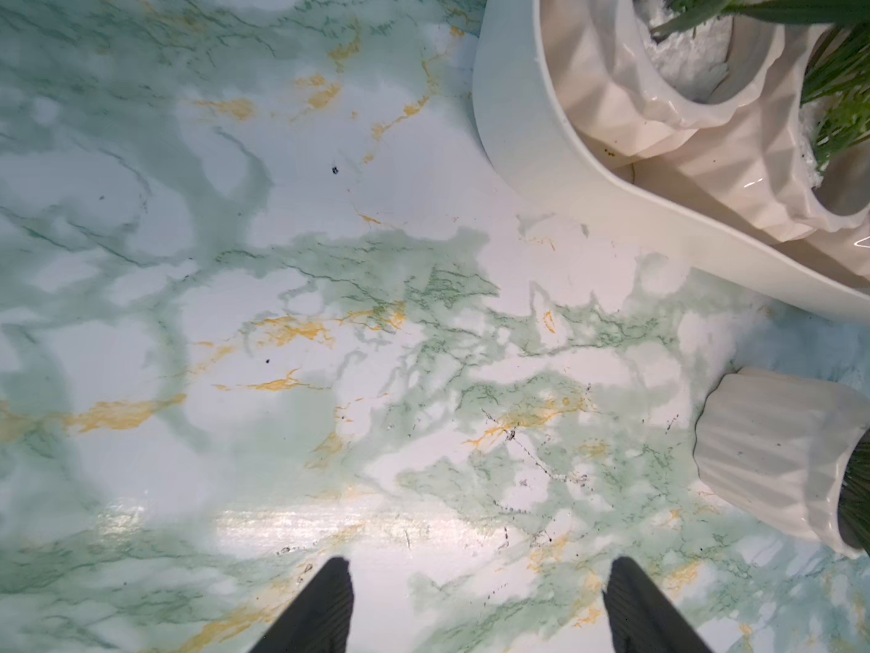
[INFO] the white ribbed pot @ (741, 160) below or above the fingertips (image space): Above.
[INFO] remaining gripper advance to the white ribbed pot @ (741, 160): 5 inches.
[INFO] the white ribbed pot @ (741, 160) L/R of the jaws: Right.
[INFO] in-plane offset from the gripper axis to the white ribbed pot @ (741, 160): Right by 5 inches, up by 3 inches.
